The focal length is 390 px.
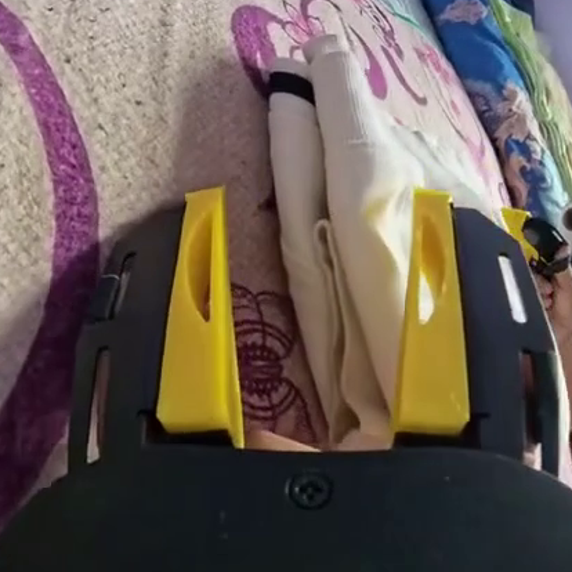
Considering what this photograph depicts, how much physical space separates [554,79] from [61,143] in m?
1.56

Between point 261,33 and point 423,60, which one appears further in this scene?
point 423,60

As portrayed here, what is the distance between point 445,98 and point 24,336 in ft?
2.63

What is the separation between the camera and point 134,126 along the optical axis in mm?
134

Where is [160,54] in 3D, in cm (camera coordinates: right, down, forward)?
(-5.9, -10.1, 14.9)

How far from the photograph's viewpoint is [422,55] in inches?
26.47

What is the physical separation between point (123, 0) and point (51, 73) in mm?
64

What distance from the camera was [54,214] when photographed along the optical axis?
106 millimetres

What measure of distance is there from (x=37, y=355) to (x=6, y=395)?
0.048 ft

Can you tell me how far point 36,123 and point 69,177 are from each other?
0.070 ft

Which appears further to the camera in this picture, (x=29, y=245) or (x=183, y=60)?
(x=183, y=60)

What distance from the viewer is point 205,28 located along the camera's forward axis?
17.6cm

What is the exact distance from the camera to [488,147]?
2.800 feet

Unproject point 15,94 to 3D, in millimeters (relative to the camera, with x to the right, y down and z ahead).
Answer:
(-91, -56, 99)

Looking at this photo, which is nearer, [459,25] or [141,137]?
[141,137]

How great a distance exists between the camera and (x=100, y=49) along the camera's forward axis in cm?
12.6

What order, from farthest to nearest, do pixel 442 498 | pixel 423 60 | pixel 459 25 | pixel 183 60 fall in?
pixel 459 25, pixel 423 60, pixel 183 60, pixel 442 498

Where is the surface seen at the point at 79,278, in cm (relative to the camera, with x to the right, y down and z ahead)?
(-6.2, 0.0, 11.0)

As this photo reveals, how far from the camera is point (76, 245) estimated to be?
0.363 ft

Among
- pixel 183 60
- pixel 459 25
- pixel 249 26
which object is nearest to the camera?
pixel 183 60

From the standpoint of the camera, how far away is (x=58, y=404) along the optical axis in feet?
0.32

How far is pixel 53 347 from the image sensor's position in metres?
0.10

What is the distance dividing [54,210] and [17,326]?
0.120 feet
